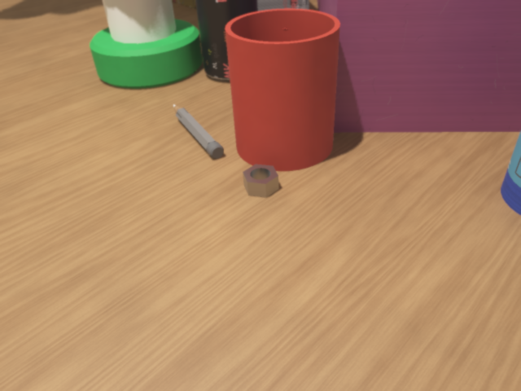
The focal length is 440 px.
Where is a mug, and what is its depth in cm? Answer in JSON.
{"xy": [283, 85], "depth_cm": 24.9}
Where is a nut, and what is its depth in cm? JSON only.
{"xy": [263, 185], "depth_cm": 25.8}
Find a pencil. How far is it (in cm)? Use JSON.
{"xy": [199, 133], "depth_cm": 31.0}
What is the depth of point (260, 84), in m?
0.251
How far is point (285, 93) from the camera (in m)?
0.251
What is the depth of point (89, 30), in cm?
54.9
